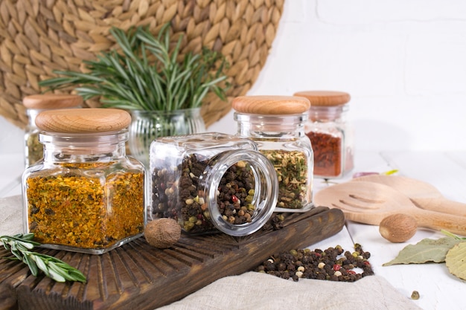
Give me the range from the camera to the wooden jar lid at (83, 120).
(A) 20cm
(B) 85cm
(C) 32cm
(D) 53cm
(D)
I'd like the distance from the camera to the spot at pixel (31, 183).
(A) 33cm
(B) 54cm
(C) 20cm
(B)
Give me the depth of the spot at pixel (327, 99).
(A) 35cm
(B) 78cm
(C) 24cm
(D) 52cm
(B)
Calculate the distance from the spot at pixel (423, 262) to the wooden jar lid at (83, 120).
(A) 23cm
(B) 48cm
(A)
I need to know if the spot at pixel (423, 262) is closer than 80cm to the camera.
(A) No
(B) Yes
(B)
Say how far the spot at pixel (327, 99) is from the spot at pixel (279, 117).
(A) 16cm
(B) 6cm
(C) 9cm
(A)
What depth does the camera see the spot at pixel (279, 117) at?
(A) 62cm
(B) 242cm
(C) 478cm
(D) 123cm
(A)
